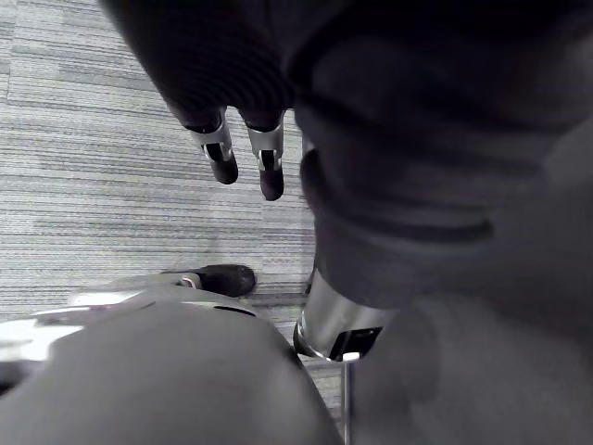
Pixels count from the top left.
(1) the depth at point [25, 155] (centimeters)?
Solution: ~50.4 cm
(2) the depth at point [93, 341] (centimeters)?
Solution: ~7.2 cm
(3) the depth at point [391, 290] (centimeters)?
Solution: ~7.4 cm
(4) the depth at point [576, 46] (centimeters)?
Solution: ~4.1 cm
(5) the depth at point [179, 182] (centimeters)?
Solution: ~55.7 cm
(6) the depth at point [525, 257] (centimeters)?
Solution: ~15.8 cm
